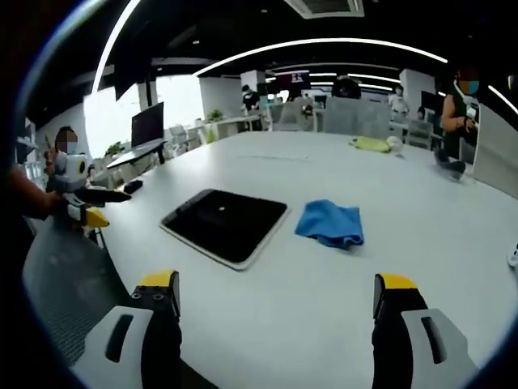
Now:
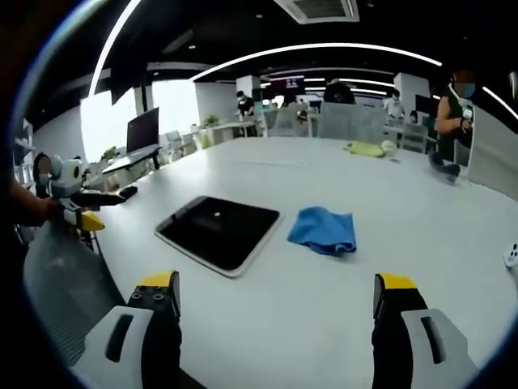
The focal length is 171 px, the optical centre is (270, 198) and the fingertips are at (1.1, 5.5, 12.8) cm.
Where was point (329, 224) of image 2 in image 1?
[336, 217]
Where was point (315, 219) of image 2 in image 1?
[322, 212]
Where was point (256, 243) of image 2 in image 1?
[263, 235]
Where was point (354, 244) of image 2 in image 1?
[362, 237]
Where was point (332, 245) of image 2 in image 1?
[340, 238]
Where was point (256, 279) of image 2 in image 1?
[262, 272]
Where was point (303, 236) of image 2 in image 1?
[309, 228]
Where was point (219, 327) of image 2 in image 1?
[224, 320]
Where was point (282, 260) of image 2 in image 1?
[289, 253]
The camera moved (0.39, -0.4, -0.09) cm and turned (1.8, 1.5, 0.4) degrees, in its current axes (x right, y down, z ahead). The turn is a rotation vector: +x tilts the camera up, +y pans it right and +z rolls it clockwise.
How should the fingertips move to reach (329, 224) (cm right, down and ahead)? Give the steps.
Same point in image 1: (336, 217)
Lens distortion: small
Without the rotation = (336, 217) rotated by (-1.8, -1.5, -0.4) degrees = (331, 222)
Parallax in x = 331 - 329 = 2 px, too small to triangulate
Depth by eye ≈ 25.3 cm
Right of the camera ≈ 9.3 cm
Down from the camera ≈ 4.0 cm
From the fingertips = (right, down, depth) - fingertips = (9.3, 4.0, 25.3) - (1.1, 5.5, 12.8) = (8.2, -1.5, 12.5) cm
Would the fingertips close on that exact spot? no
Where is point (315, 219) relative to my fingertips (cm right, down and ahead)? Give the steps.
Same point in image 1: (322, 212)
Lens distortion: small
Without the rotation = (322, 212) rotated by (-1.8, -1.5, -0.4) degrees = (317, 217)
Parallax in x = 317 - 315 = 2 px, too small to triangulate
Depth by eye ≈ 27.9 cm
Right of the camera ≈ 7.6 cm
Down from the camera ≈ 3.5 cm
From the fingertips = (right, down, depth) - fingertips = (7.6, 3.5, 27.9) - (1.1, 5.5, 12.8) = (6.5, -2.0, 15.1) cm
Would the fingertips close on that exact spot? no
